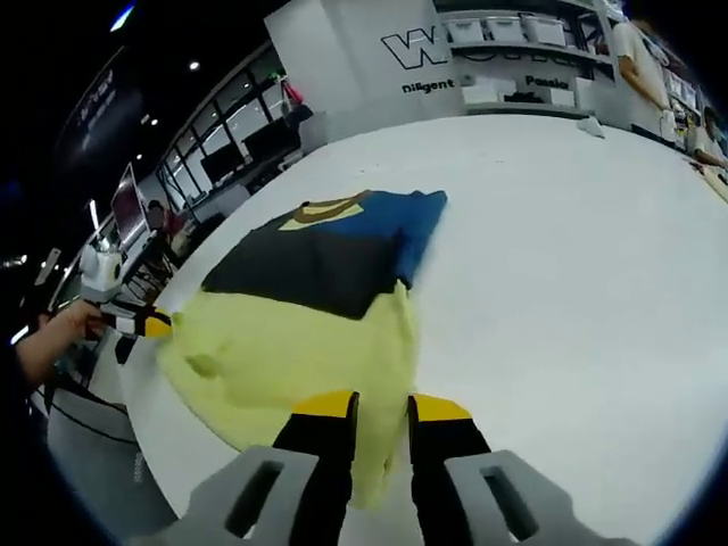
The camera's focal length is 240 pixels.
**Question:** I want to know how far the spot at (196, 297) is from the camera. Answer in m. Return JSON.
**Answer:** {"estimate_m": 0.309}

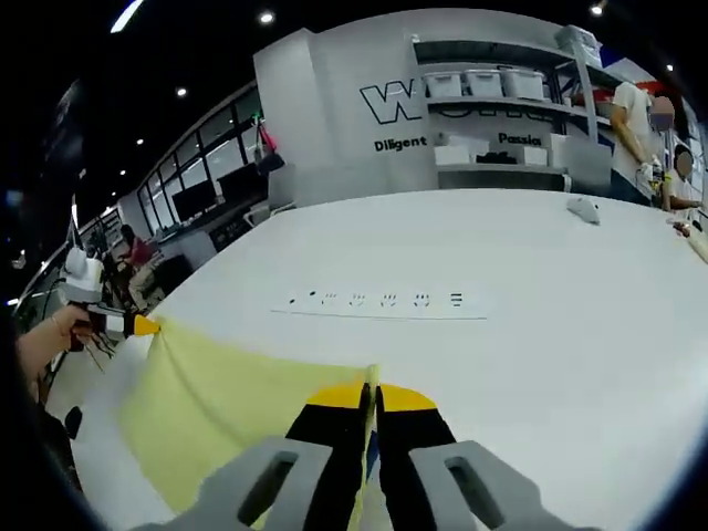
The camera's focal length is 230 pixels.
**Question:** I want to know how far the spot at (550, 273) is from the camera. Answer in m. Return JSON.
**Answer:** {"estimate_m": 0.262}

